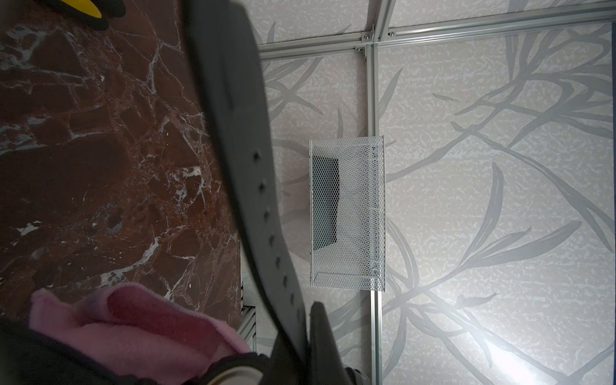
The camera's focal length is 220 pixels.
Query: Camera-to-point at (493, 158) range? Tell me briefly.
Result: 573 mm or so.
Query: How far does the point at (314, 71) lie from the point of view of this shot? Tell me briefly.
Result: 646 mm, roughly.
Query: Could you estimate how far the point at (414, 64) is from the camera? Tell me briefly.
Result: It's about 601 mm away.
Query: i need the depth for the point at (359, 324)
Tell me briefly.
Result: Approximately 630 mm.
Query: Tell me the distance from the viewpoint to the point at (450, 349). Tell me briefly.
Result: 591 mm, roughly.
Query: Using depth, how far is the point at (437, 237) from the point at (450, 349)? Tell me briefly.
Result: About 290 mm apart.
Query: What's the spatial distance between the point at (414, 64) and the point at (314, 71)? Tell me briefly.
Result: They're about 279 mm apart.
